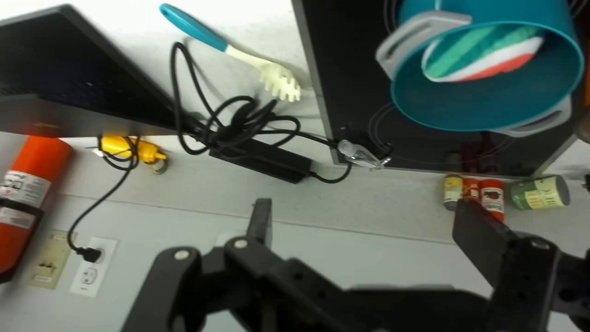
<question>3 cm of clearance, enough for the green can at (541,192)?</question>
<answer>no</answer>
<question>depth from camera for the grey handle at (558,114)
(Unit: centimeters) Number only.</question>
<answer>24.5</answer>
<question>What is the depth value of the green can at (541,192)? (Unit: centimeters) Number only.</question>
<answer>47.4</answer>
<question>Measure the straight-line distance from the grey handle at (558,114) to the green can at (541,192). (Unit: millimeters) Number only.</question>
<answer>285</answer>
